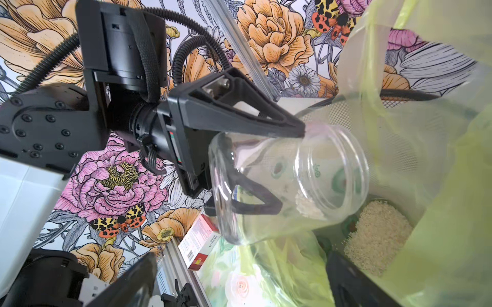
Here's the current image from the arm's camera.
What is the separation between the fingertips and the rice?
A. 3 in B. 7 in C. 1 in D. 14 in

D

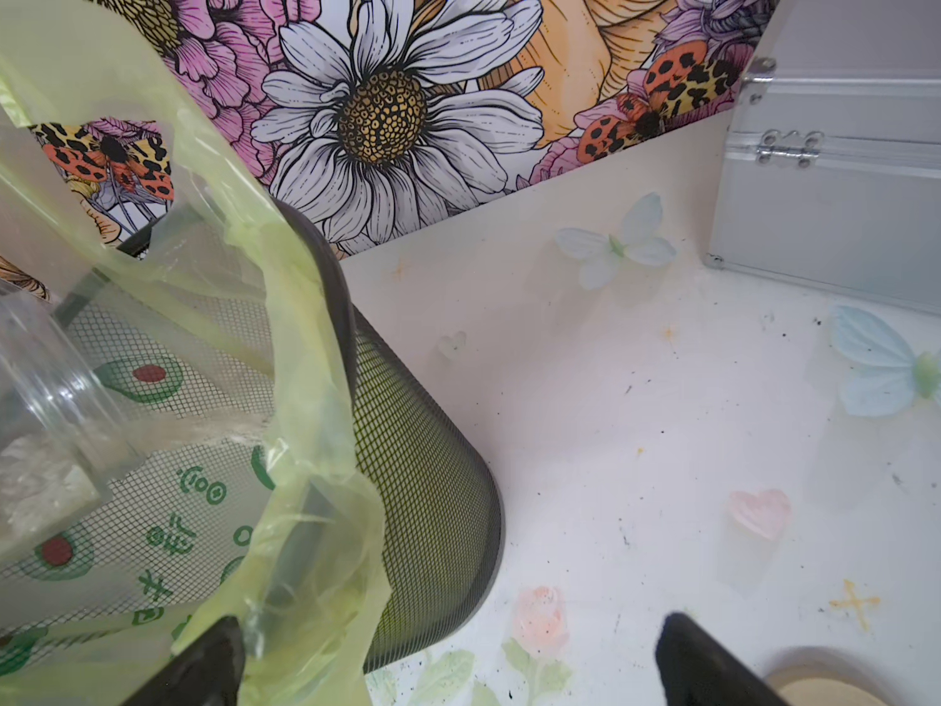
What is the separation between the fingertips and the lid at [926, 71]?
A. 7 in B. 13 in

B

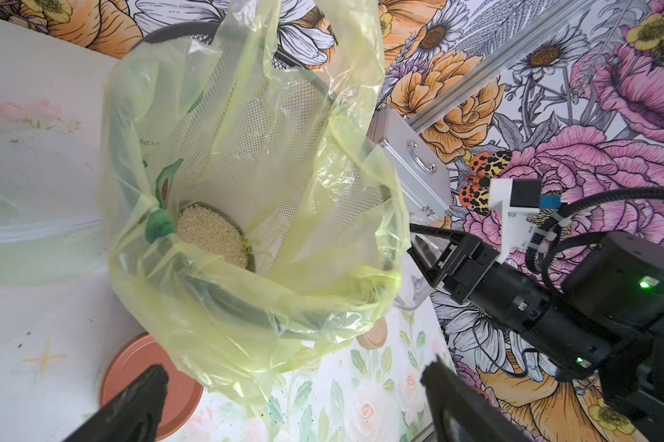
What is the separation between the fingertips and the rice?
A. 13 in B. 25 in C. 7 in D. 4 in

A

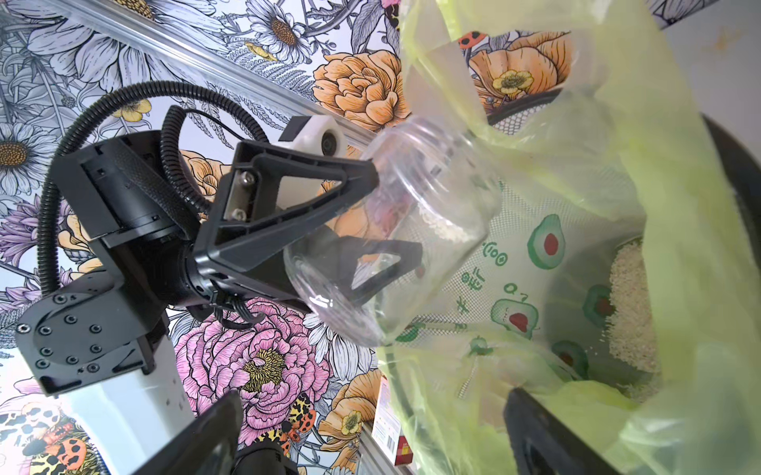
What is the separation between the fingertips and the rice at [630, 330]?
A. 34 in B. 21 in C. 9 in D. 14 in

D

